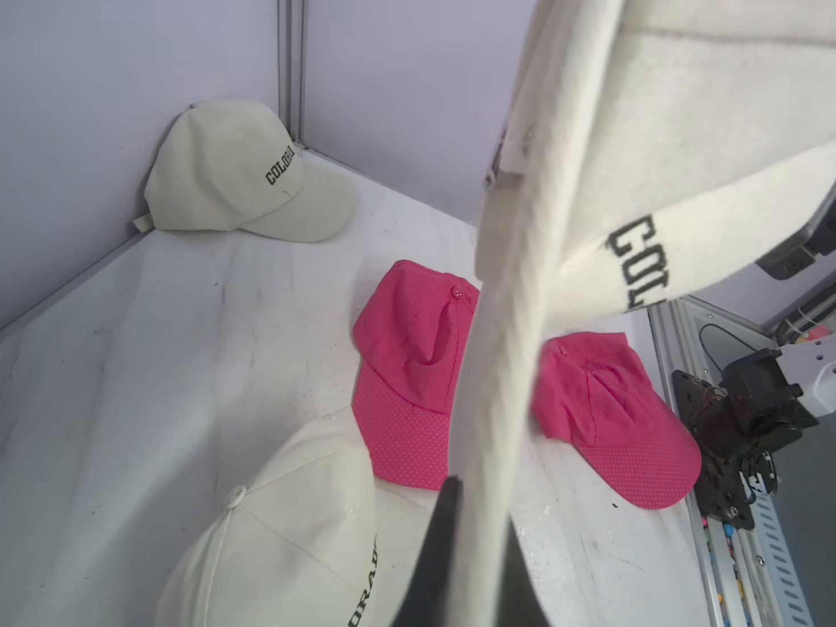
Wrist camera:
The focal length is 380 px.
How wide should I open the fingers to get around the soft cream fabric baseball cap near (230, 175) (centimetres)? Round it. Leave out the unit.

16

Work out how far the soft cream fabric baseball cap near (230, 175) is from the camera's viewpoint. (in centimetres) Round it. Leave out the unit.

47

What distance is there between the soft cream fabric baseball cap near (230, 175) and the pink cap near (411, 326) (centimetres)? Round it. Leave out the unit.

29

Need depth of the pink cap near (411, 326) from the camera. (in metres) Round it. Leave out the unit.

0.43

